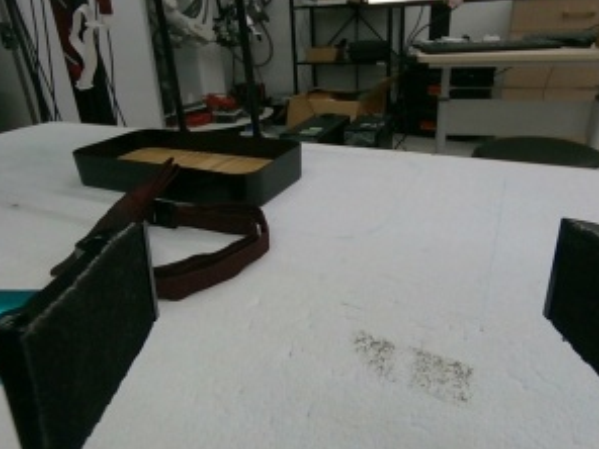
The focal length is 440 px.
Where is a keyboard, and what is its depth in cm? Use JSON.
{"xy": [523, 45], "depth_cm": 140.0}
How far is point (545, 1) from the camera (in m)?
2.085
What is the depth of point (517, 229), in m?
0.285
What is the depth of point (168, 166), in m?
0.331
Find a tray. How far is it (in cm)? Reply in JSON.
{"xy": [247, 176], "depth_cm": 32.2}
